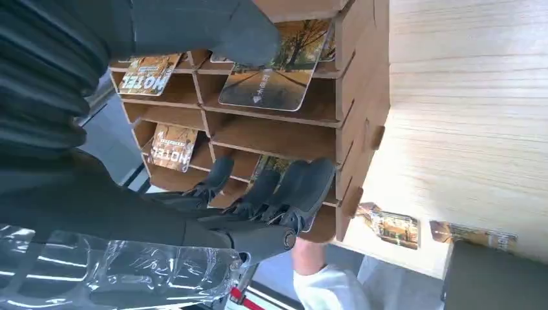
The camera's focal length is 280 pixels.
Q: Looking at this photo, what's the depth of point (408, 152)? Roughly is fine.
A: roughly 11 in
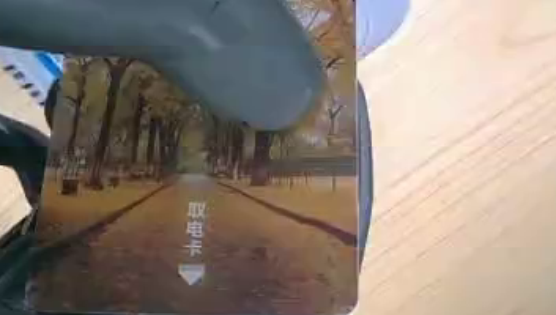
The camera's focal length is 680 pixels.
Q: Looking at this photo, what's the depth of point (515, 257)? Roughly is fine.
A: roughly 14 in
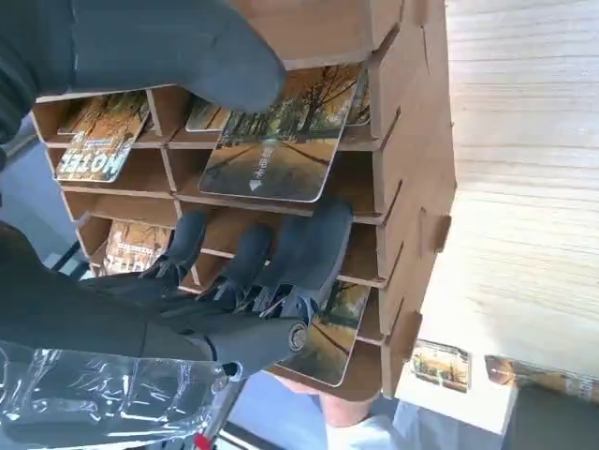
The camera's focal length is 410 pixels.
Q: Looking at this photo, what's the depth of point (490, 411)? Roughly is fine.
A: roughly 18 in
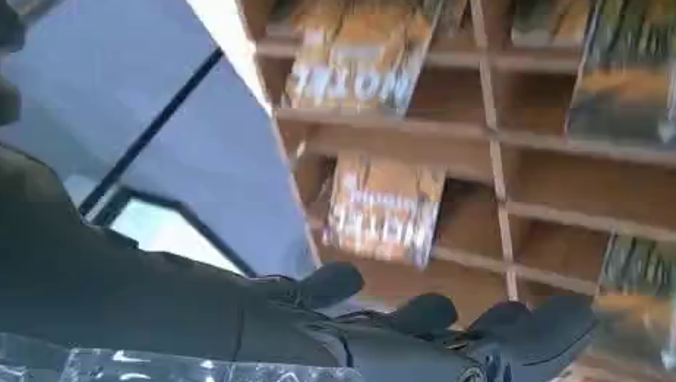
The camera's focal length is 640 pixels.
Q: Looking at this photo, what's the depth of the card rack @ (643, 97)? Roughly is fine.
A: roughly 6 in
